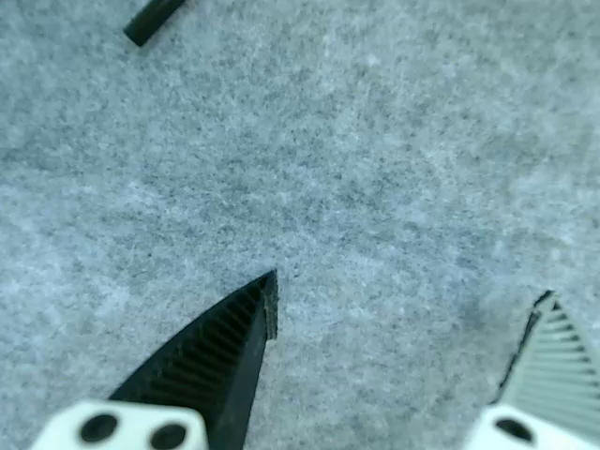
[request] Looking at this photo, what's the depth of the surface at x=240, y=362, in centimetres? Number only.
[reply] 8.9
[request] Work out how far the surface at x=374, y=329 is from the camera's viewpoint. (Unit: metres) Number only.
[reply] 0.122
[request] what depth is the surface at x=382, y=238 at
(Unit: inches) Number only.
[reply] 4.5
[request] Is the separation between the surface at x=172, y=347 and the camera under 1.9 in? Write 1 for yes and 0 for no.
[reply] 0
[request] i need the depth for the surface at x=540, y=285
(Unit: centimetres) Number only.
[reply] 11.8
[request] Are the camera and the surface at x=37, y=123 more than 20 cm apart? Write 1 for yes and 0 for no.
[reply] 0
